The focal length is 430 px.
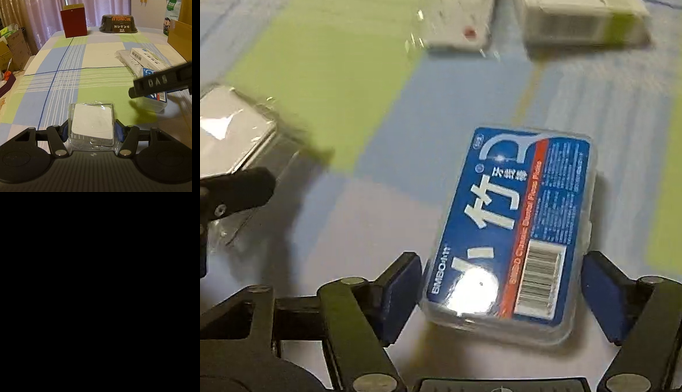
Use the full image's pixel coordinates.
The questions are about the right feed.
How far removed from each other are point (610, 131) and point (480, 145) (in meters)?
0.084

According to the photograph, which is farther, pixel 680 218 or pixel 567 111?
pixel 567 111

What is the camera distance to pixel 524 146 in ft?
0.471

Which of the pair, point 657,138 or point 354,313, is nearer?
point 354,313

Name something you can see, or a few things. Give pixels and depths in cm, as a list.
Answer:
- blue box [511,233]: 12.9 cm

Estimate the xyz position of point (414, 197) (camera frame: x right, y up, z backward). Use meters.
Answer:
(-0.013, -0.001, -0.203)

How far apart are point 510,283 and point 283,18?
10.93 inches

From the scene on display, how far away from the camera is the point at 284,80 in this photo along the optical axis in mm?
263

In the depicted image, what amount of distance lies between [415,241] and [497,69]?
105 mm

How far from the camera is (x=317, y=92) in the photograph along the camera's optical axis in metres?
0.251

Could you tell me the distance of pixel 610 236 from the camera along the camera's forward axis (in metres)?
0.173

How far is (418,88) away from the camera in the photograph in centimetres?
23.4

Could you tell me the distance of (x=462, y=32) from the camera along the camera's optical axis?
0.236 m

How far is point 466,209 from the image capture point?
0.137 meters

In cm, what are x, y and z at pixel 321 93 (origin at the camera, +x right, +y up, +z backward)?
(-7.3, 6.0, -24.9)

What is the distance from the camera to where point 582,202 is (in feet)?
0.434

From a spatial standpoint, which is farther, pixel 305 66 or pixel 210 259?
pixel 305 66

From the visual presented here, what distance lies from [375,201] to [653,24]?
18.9 cm
